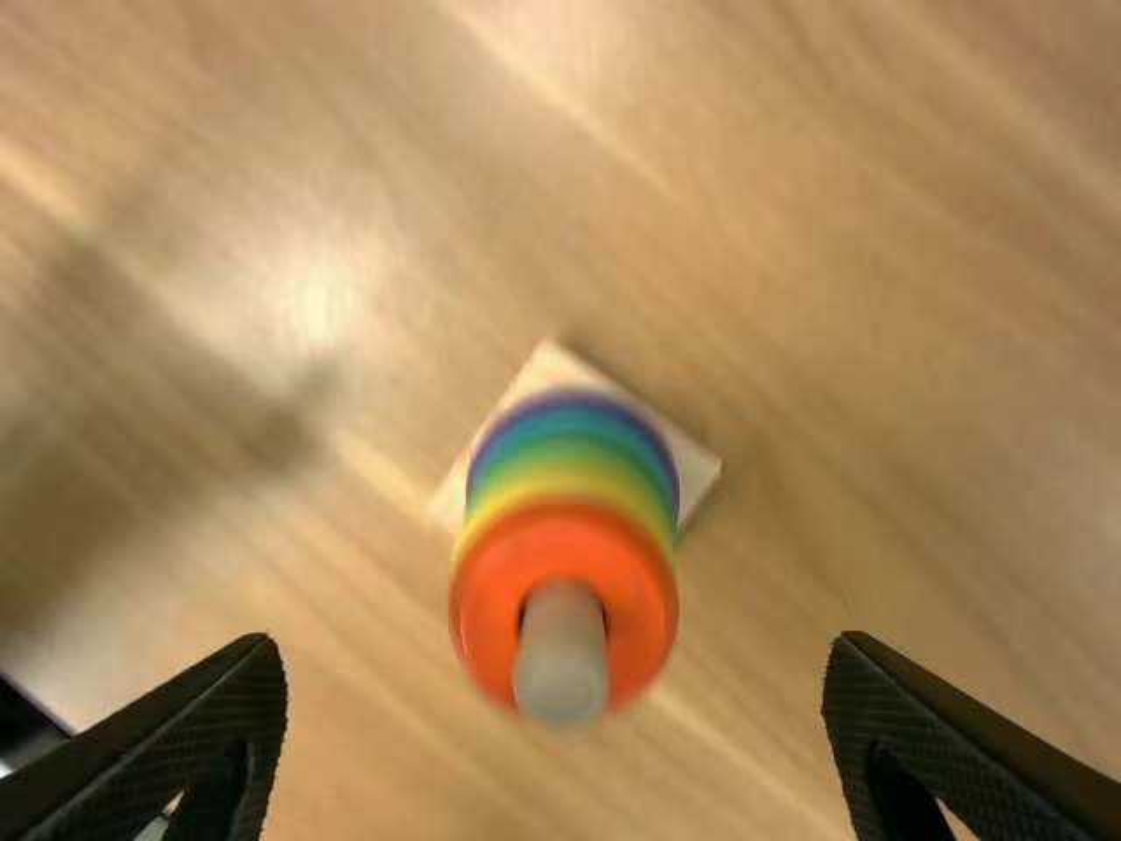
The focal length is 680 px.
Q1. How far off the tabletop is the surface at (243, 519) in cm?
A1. About 0.0 cm.

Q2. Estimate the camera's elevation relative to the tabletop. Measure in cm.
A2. About 27.8 cm.

